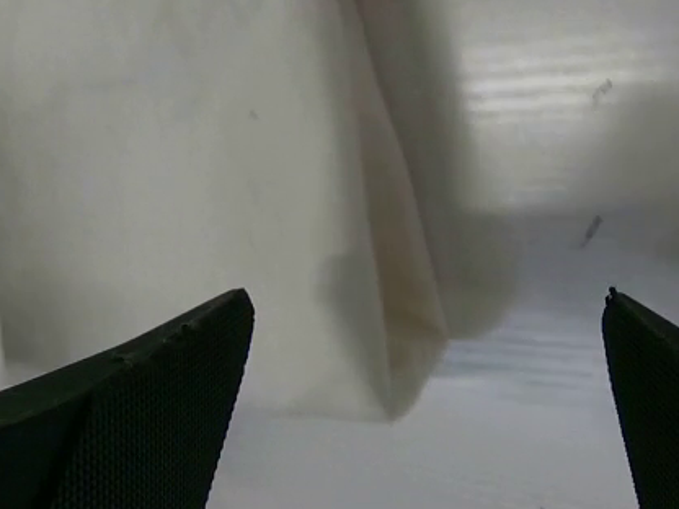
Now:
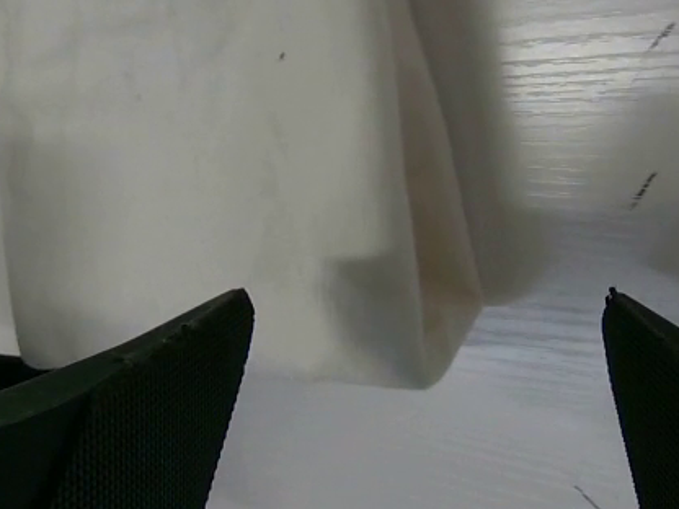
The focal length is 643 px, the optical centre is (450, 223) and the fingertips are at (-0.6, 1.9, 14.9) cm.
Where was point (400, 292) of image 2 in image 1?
[368, 328]
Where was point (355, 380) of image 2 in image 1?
[328, 414]
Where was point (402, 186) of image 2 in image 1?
[366, 232]
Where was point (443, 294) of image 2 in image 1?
[412, 330]
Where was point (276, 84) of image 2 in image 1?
[248, 138]
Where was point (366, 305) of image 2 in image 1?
[340, 343]
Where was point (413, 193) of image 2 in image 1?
[377, 238]
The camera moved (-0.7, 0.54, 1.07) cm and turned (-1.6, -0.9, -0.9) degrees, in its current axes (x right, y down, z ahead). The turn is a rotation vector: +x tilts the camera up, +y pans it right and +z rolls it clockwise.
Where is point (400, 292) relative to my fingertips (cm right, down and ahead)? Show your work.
Match in image 1: (368, 328)
Lens distortion: small
With the camera's turn undone = (368, 328) rotated by (1.6, 0.9, 0.9) degrees = (377, 308)
Disparity in x = 377 − 400 = -23 px
Pixels from centre = 377 − 450 = -73 px
Depth = (focal length × move right − pixels from centre × move ahead) ÷ disparity = (643 × (-0.7) − (-73) × 1.07) ÷ (-23) = (-450.1 − (-78.11)) ÷ (-23) = -371.99 ÷ (-23) = 16.2 cm
Right of the camera = (x − centre x) × depth ÷ focal length = (400 − 450) × 16.2 ÷ 643 = -1.3 cm
Down from the camera = (y − centre y) × depth ÷ focal length = (292 − 223) × 16.2 ÷ 643 = 1.7 cm
From the fingertips = (right, down, depth) − fingertips = (-1.3, 1.7, 16.2) − (-0.6, 1.9, 14.9) = (-0.7, -0.2, 1.3) cm
Between the fingers? maybe
